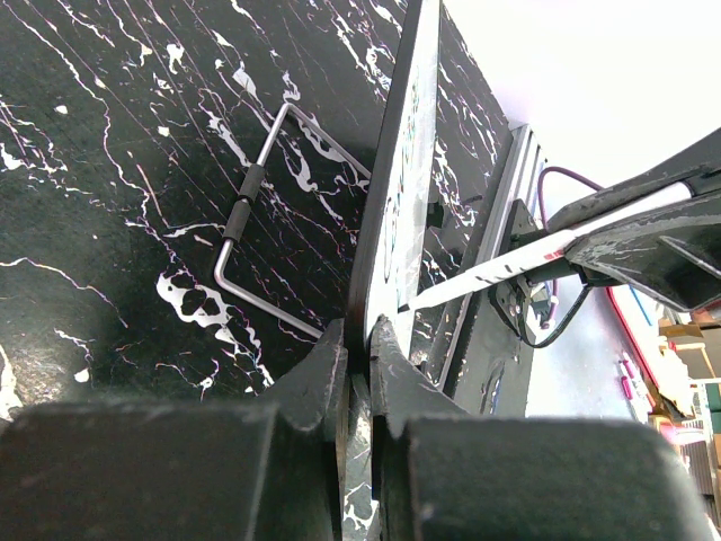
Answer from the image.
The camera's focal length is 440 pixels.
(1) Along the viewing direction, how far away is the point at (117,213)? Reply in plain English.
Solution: 8.6 inches or so.
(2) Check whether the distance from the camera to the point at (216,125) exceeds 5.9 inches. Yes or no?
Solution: Yes
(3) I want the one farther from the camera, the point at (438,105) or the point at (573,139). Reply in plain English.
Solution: I'd go with the point at (573,139).
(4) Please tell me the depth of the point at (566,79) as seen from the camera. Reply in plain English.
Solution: Looks like 26.0 inches.
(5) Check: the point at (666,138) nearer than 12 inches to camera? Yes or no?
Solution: No
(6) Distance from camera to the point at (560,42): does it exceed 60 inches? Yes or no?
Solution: No
